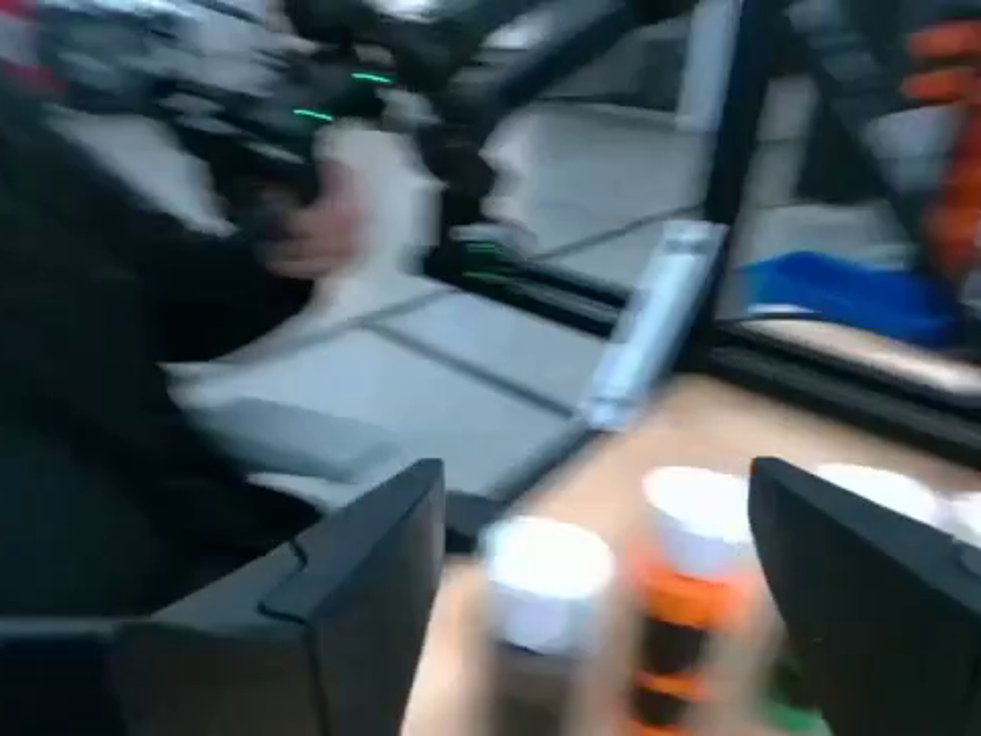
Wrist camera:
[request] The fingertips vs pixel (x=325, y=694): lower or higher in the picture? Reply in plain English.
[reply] In the picture, the fingertips appear higher than pixel (x=325, y=694).
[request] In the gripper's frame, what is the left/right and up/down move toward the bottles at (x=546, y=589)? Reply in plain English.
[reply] To line the gripper up with the bottles at (x=546, y=589) in its own frame, it should move 0.7 cm to the left and 5.1 cm down.
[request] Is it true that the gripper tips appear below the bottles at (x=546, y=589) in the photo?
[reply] No.
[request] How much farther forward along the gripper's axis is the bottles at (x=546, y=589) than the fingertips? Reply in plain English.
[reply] Along the gripper's pointing direction, the bottles at (x=546, y=589) lies ahead of the fingertips by 3.8 cm.
